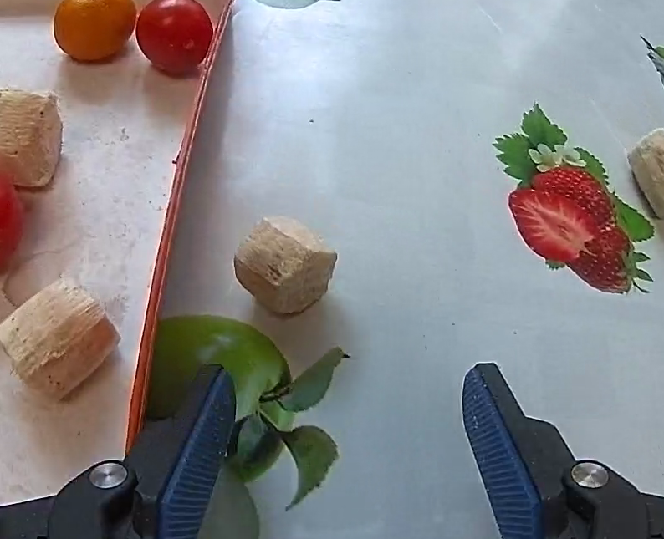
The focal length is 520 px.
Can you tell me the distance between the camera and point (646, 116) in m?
0.24

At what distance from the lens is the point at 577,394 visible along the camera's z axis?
151 mm

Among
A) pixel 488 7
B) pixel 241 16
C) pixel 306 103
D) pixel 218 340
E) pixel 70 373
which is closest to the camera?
pixel 70 373

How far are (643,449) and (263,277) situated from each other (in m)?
0.14

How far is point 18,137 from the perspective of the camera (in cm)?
13.5

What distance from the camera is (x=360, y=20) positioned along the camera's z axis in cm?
22.9

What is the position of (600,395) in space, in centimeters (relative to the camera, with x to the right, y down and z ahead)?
(8.9, 4.3, 15.2)

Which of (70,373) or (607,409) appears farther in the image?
(607,409)

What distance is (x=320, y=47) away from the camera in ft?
0.70

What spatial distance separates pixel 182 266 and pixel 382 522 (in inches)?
3.66

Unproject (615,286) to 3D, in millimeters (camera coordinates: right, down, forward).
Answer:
(108, 8, 175)

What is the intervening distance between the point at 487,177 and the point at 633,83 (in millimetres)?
153

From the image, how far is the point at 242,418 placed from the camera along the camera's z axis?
133mm

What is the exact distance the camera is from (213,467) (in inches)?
3.94

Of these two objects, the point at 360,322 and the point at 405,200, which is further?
the point at 405,200

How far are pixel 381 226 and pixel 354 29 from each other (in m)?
0.11

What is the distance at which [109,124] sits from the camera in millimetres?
171

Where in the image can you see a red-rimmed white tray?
(196, 110)
